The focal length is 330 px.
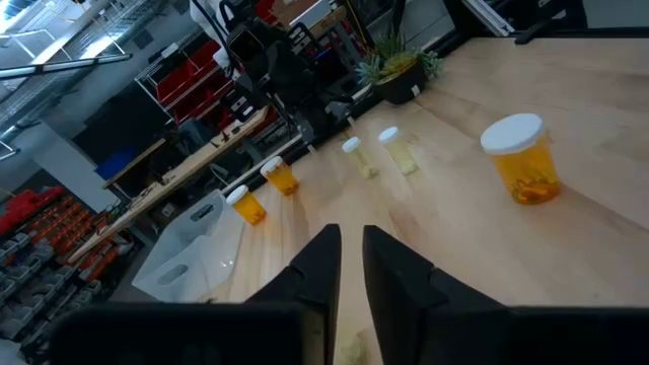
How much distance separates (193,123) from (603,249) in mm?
3650

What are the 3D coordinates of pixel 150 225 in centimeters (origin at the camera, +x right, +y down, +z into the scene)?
(-182.9, 40.8, 338.1)

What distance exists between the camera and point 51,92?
4149 millimetres

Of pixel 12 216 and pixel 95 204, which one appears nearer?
pixel 12 216

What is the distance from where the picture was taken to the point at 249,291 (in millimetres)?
445

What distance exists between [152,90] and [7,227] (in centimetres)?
215.7

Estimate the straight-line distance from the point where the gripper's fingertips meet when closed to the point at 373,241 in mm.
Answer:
19

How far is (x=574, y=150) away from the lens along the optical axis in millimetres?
295

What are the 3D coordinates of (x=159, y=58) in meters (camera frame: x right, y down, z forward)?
(-2.065, -1.578, 4.014)

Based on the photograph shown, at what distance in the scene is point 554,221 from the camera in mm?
253

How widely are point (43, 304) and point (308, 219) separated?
403.6 cm

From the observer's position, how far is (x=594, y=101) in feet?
1.079

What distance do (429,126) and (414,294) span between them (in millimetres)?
477

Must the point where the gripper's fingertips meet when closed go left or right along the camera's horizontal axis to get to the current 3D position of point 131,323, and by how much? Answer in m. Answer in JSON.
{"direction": "left", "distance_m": 0.031}

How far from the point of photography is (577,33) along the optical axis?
45.8 centimetres

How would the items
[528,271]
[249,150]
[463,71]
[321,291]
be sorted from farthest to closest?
[249,150], [463,71], [528,271], [321,291]

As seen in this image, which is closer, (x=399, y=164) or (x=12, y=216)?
(x=399, y=164)

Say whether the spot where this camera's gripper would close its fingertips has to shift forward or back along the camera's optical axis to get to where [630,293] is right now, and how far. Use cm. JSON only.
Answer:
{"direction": "forward", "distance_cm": 8.1}

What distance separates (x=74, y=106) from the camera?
4242mm

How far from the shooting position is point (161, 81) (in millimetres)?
3646

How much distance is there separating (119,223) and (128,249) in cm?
127.4

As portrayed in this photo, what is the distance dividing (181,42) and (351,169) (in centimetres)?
417.4

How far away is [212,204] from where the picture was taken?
664mm

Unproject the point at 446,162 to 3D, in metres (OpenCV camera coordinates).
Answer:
(0.146, -0.029, 0.400)

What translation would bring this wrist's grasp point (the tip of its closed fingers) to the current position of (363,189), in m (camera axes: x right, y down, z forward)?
(0.042, -0.015, 0.363)

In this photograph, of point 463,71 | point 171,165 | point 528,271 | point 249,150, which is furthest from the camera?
point 171,165

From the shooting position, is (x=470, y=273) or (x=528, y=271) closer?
(x=528, y=271)
